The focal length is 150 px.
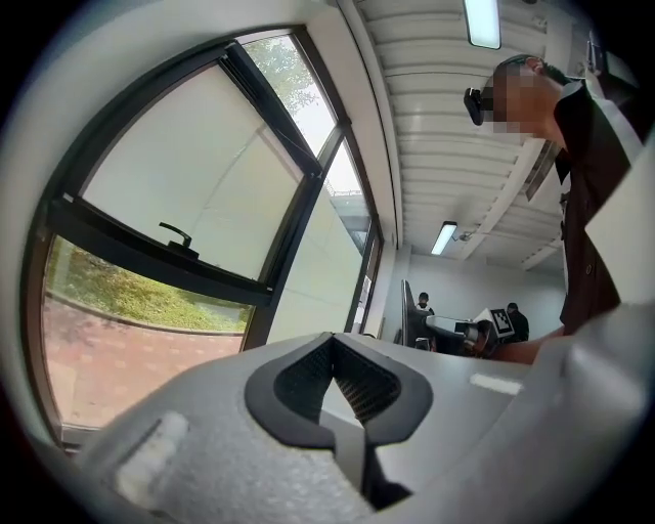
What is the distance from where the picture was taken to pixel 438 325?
0.824 ft

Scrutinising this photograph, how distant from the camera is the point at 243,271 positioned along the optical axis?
683mm

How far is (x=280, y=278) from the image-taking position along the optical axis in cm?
80.5

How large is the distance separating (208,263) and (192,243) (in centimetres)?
10.0

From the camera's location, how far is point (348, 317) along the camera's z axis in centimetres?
191.9

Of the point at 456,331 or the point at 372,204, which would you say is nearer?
the point at 456,331

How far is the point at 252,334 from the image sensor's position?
72.7cm

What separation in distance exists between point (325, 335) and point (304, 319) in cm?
113.3

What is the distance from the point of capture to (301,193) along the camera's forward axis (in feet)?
3.00

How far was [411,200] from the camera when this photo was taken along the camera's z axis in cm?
231.9

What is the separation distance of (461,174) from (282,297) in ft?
8.42

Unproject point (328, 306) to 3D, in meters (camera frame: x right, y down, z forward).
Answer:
(-0.017, 0.466, 1.437)

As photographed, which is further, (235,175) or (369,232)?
(369,232)

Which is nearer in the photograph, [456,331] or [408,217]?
[456,331]

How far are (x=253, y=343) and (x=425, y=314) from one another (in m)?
0.82

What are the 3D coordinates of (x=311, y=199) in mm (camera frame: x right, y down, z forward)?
(-114, -371, 933)

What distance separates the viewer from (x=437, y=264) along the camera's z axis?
124.20 inches
